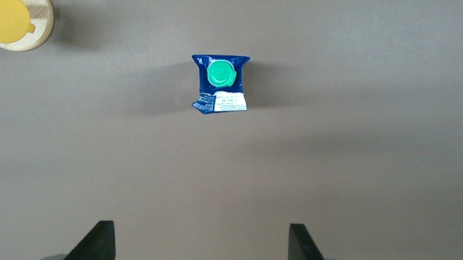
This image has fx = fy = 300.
- My fingers vs the green cap located at (221, 73): how far apart, left to right? Roughly is fine.
- right: 1 centimeter
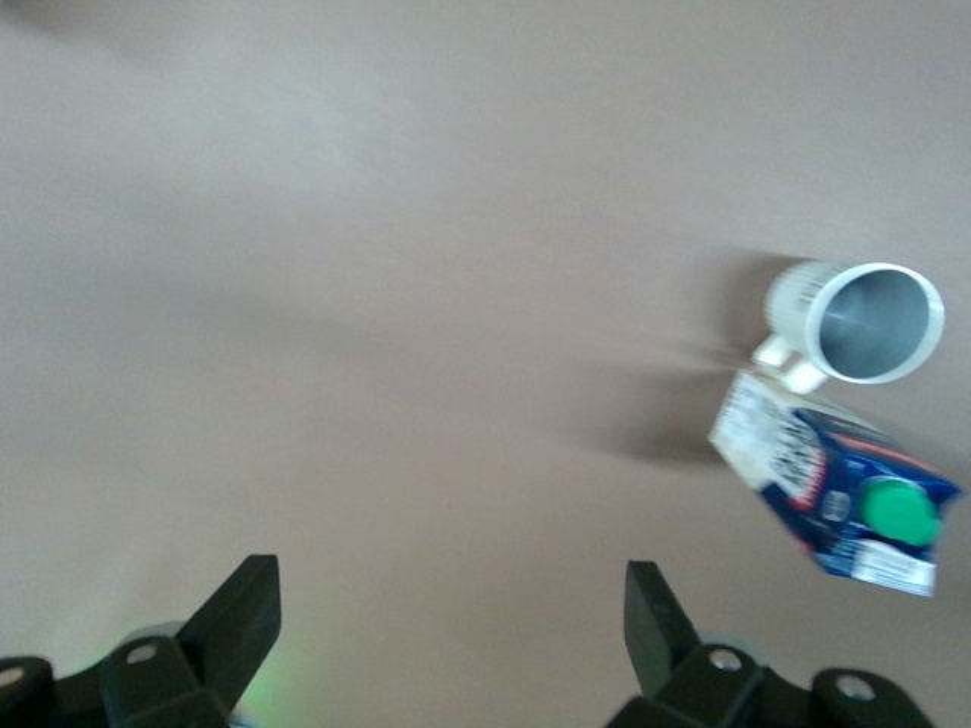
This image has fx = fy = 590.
- My fingers vs the green cap located at (898, 508): how far apart, left to right? Roughly is fine.
- right: 24 centimeters
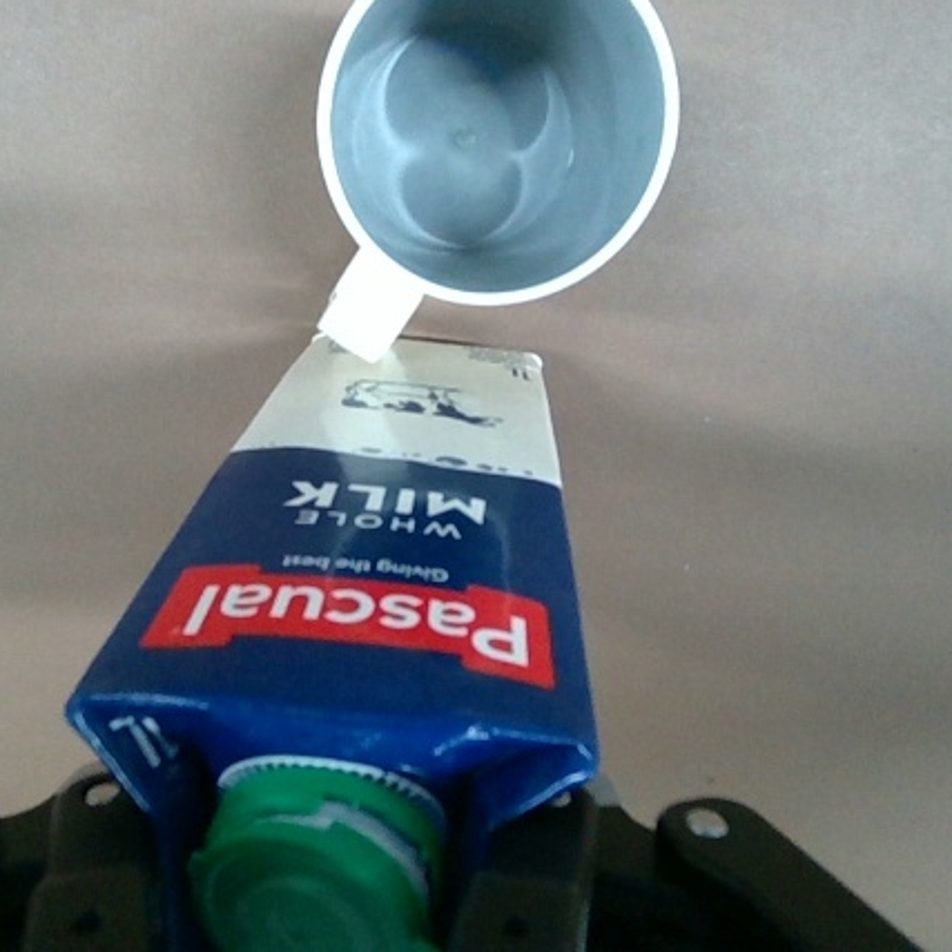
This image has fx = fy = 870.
- My fingers vs the cup located at (500, 94): how far apart, left to right? Roughly is fine.
- right: 4 centimeters
